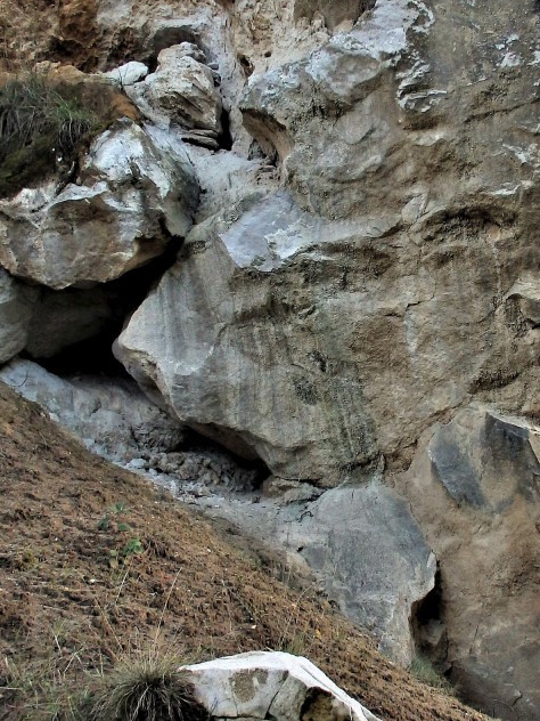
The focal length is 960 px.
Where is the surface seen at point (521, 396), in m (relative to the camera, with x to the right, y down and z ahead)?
(1.18, 0.17, 4.40)

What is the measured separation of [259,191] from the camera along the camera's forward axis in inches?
198

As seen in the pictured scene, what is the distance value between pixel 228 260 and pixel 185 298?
1.07ft

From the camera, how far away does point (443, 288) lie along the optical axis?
14.9ft

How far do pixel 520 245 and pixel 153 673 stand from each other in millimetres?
2738

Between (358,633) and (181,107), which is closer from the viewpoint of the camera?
(358,633)

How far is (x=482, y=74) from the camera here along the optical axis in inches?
175

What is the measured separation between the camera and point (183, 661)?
2956mm

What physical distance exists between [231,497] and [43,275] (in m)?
1.46

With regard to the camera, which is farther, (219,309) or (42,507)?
(219,309)

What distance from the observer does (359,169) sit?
4.67 m

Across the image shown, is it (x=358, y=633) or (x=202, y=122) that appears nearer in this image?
(x=358, y=633)

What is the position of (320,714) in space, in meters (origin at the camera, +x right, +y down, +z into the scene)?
(0.12, 0.85, 2.30)

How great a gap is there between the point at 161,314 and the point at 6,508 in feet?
5.01

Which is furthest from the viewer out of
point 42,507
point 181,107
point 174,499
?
point 181,107

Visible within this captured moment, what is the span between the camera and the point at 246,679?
7.81 feet

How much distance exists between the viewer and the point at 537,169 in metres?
4.33

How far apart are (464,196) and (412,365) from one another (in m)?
0.84

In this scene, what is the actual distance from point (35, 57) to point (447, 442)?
3858mm

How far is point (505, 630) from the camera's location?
411 cm

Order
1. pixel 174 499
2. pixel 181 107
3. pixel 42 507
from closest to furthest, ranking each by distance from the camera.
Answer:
pixel 42 507 → pixel 174 499 → pixel 181 107

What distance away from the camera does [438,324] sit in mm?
4536

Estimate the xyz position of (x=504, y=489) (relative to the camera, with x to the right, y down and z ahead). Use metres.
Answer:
(1.04, 0.58, 4.19)
